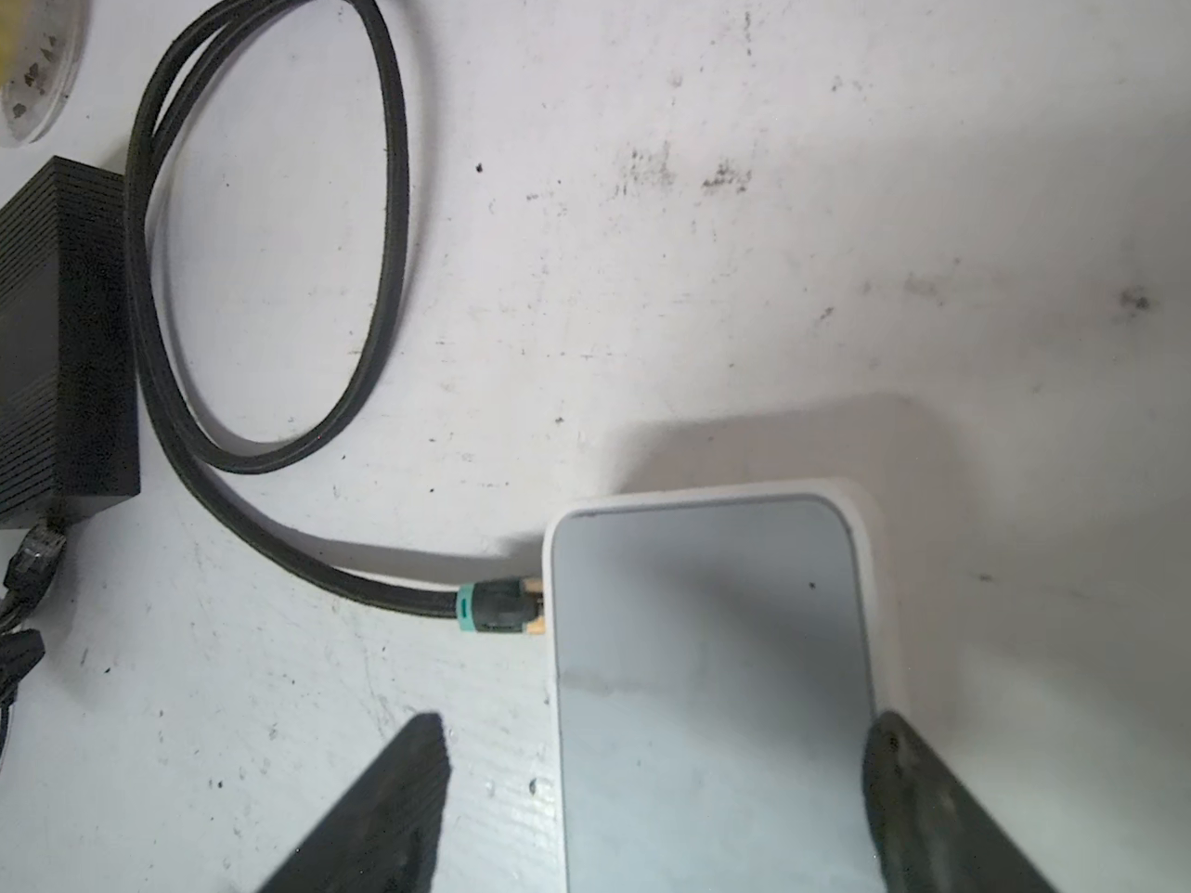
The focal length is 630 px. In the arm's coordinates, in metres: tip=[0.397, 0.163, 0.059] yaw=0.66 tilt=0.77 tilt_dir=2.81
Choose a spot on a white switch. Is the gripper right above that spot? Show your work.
White switch: at (714, 659)
Spot straight below the gripper: (714, 700)
Error right in the image: about 0.001 m
Error up in the image: about 0.007 m
Image right, in the arm's axes = (cos(yaw), sin(yaw)) = (cos(0.66), sin(0.66)) = (0.790, 0.613)
Image up, in the arm's axes = (-sin(yaw), cos(yaw)) = (-0.613, 0.790)
Move = error right * image right + error up * image up = 0.001 * (0.790, 0.613) + 0.007 * (-0.613, 0.790) = (-0.004, 0.006) m
Target = tip + move = (0.397, 0.163) + (-0.004, 0.006) = (0.393, 0.169) m
Length of the move = sqrt((-0.004)^2 + 0.006^2) = 0.007 m
Lined up (within 0.02 m)? 0.007 < 0.02, so yes
